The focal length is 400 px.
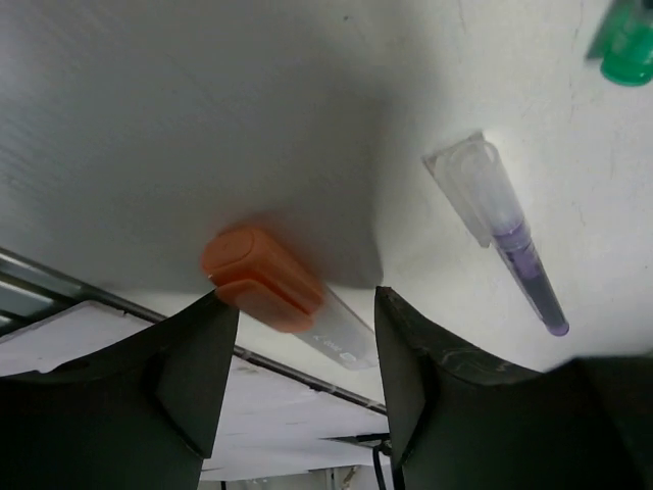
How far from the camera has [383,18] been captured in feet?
0.22

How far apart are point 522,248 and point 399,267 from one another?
4.0 cm

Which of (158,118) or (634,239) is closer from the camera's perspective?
(158,118)

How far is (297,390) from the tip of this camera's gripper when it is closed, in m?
0.14

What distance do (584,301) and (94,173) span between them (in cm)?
19.4

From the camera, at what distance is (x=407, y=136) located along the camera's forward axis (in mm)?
90

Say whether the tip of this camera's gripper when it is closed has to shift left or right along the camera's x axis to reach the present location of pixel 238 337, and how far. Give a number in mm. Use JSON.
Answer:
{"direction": "left", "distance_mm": 33}

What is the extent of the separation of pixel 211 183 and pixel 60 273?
0.07 meters

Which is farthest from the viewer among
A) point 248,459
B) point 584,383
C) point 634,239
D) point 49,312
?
point 248,459

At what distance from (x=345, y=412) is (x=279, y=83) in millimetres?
311

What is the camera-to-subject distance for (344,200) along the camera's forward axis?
0.11m

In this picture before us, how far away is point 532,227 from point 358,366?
0.343 ft

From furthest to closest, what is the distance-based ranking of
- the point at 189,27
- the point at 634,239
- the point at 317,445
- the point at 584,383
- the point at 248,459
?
the point at 248,459 → the point at 317,445 → the point at 634,239 → the point at 189,27 → the point at 584,383

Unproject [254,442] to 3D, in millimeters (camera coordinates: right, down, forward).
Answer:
(-77, 231, 475)

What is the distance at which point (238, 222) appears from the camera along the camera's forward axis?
113 mm

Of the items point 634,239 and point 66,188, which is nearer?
point 66,188

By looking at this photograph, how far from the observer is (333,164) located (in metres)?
0.10

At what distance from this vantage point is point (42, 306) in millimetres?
153

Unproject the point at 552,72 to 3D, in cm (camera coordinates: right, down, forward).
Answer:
(4.6, -3.5, 7.8)

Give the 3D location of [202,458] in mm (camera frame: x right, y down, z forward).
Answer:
(-32, 57, 108)

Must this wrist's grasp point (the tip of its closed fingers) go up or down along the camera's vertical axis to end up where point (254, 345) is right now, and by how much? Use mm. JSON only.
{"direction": "down", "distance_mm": 31}

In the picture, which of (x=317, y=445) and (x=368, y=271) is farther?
(x=317, y=445)

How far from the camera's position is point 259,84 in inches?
3.04

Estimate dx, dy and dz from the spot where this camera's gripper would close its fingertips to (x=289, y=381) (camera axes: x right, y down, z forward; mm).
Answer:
(-12, 63, 92)

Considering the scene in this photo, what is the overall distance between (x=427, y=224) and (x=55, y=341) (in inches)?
6.05

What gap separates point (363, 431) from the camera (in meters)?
0.43

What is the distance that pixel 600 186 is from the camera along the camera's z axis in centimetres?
10.9
